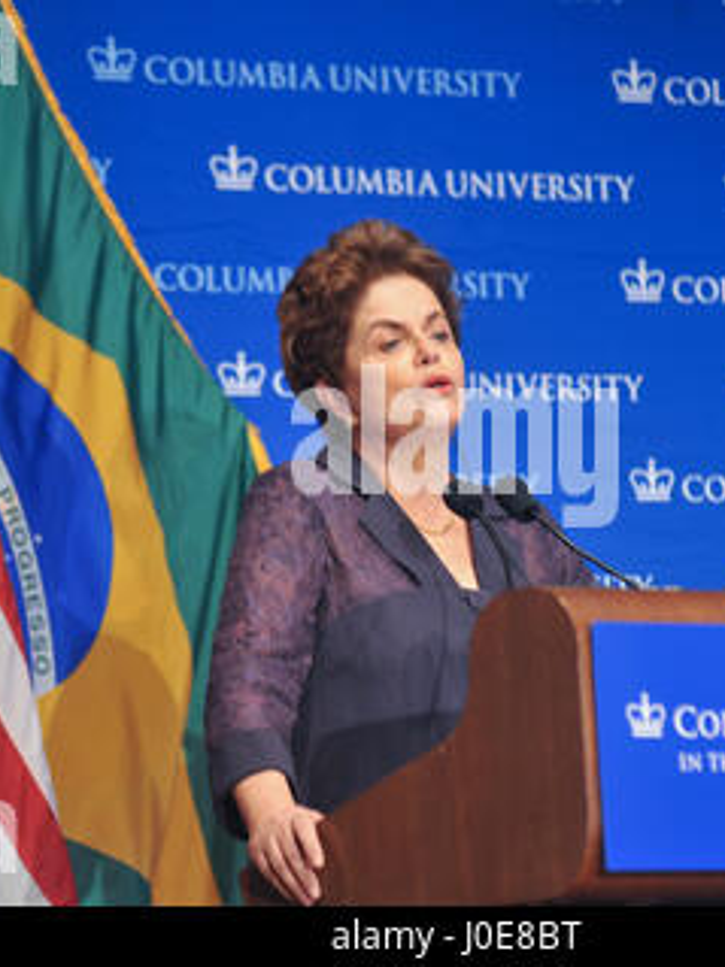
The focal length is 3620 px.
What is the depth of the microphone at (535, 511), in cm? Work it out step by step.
Edges: (506, 477), (637, 590)
Actual size parallel to the image plane: about 21.3 cm
Size in pixels = sqrt((637 - 506)^2 + (590 - 477)^2) = 173 px
Distance = focal length * actual size / size in pixels = 3620 * 21.3 / 173 = 445.7 cm
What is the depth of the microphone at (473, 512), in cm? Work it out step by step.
Edges: (452, 479), (516, 572)
Actual size parallel to the image plane: about 14.5 cm
Size in pixels = sqrt((516 - 452)^2 + (572 - 479)^2) = 113 px
Distance = focal length * actual size / size in pixels = 3620 * 14.5 / 113 = 464.5 cm
